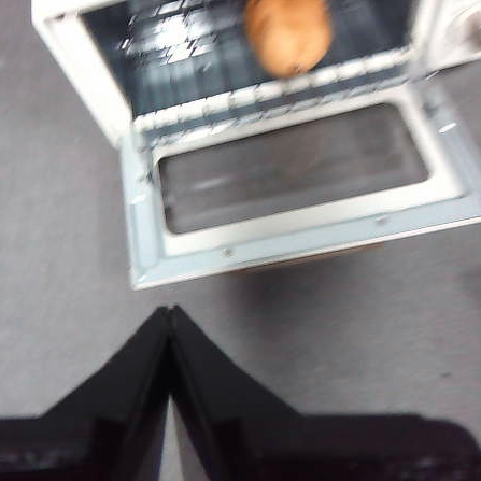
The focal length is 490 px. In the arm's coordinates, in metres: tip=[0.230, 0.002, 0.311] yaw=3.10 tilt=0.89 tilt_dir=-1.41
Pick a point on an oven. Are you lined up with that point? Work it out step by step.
Oven: at (252, 168)
Going straight down, the gripper lands at: (264, 445)
Offset right in the image: about 0.014 m (measured parallel to the ground, though from here the point appears left of the landing spot)
Offset up in the image: about 0.247 m
Image right, in the arm's axes = (cos(yaw), sin(yaw)) = (cos(3.10), sin(3.10)) = (-0.999, 0.042)
Image up, in the arm's axes = (-sin(yaw), cos(yaw)) = (-0.042, -0.999)
Move = offset right * image right + offset up * image up = 0.014 * (-0.999, 0.042) + 0.247 * (-0.042, -0.999) = (-0.024, -0.246) m
New position = tip + move = (0.230, 0.002) + (-0.024, -0.246) = (0.206, -0.244) m
Length of the move = sqrt((-0.024)^2 + (-0.246)^2) = 0.247 m
Lined up (within 0.02 m)? 0.247 >= 0.02, so no
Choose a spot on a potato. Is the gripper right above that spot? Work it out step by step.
Potato: at (287, 26)
Going straight down, the gripper lands at: (264, 445)
Offset right in the image: about 0.056 m
Offset up in the image: about 0.284 m
Image right, in the arm's axes = (cos(yaw), sin(yaw)) = (cos(3.10), sin(3.10)) = (-0.999, 0.042)
Image up, in the arm's axes = (-sin(yaw), cos(yaw)) = (-0.042, -0.999)
Move = offset right * image right + offset up * image up = 0.056 * (-0.999, 0.042) + 0.284 * (-0.042, -0.999) = (-0.068, -0.281) m
New position = tip + move = (0.230, 0.002) + (-0.068, -0.281) = (0.162, -0.279) m
Length of the move = sqrt((-0.068)^2 + (-0.281)^2) = 0.289 m
Lined up (within 0.02 m)? 0.289 >= 0.02, so no
